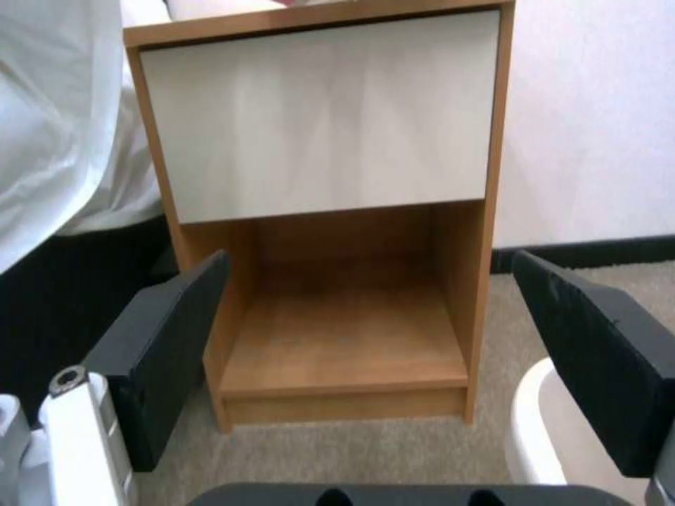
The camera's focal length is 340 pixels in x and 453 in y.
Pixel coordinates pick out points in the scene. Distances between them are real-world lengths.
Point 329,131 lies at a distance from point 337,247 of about 39.0 centimetres.
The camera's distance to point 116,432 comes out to 7.0 centimetres.
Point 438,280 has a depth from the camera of 64.2 centimetres.
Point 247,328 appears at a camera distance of 60.7 centimetres.
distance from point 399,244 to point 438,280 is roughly 12.1 centimetres
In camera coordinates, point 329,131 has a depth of 36.7 centimetres.
